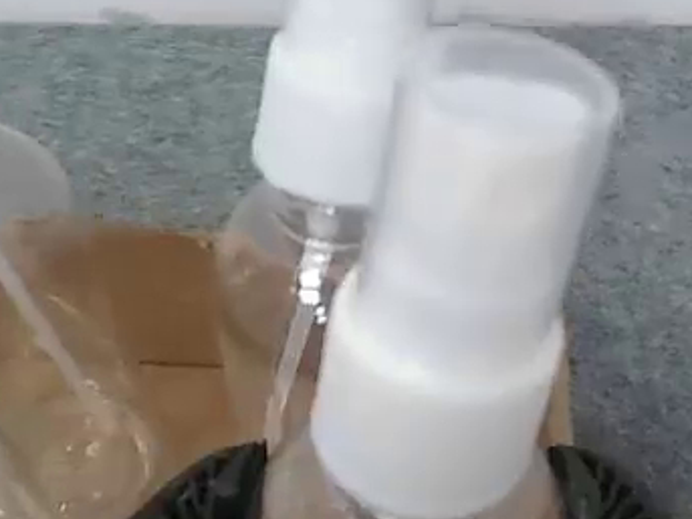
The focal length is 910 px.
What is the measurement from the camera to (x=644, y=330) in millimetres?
278

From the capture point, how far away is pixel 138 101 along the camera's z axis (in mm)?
374

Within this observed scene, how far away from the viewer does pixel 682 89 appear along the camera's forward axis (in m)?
0.346

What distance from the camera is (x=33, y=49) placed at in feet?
1.260

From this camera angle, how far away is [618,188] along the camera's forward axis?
1.034 ft

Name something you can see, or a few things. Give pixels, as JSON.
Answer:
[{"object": "capped bottle", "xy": [438, 388]}]

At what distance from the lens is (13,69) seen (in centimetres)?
38.0

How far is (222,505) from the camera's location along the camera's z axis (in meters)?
0.113

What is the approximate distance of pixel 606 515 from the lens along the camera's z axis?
0.346 feet
